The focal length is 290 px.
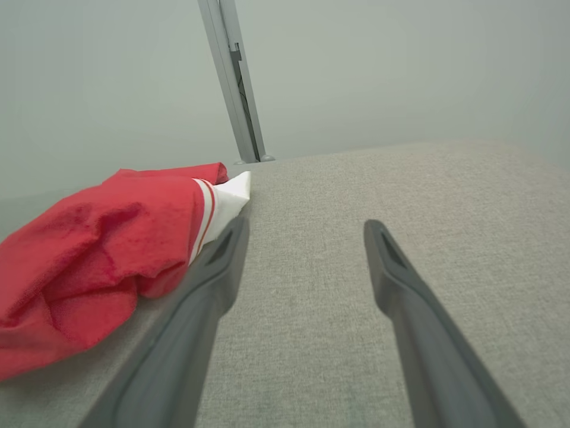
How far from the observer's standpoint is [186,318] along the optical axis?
67mm

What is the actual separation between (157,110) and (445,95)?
2.131ft

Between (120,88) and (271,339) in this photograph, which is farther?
(120,88)

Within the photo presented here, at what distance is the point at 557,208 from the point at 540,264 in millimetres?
87

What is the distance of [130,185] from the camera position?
8.31 inches

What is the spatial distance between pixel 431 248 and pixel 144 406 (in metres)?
0.226

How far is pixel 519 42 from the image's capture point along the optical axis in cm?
53.5

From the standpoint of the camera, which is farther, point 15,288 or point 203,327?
point 15,288

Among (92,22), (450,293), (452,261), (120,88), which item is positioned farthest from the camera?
(120,88)

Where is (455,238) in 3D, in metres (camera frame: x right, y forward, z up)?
(0.143, 0.231, -0.021)

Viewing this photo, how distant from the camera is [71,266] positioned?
0.180 metres

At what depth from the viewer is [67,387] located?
186 mm

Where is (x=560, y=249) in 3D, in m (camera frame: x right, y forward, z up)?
(0.214, 0.202, -0.028)

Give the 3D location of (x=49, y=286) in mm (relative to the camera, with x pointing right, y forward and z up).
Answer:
(-135, 173, -41)

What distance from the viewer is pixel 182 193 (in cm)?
21.8

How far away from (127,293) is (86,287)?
0.026 meters

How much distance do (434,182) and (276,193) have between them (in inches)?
6.89

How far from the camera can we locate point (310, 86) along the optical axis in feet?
2.069

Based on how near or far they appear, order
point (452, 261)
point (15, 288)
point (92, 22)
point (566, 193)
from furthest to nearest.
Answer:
point (92, 22) → point (566, 193) → point (452, 261) → point (15, 288)

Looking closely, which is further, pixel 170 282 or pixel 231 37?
pixel 231 37

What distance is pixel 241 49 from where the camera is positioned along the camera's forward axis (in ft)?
1.968

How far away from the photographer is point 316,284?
215mm

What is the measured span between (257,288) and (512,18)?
0.710 metres
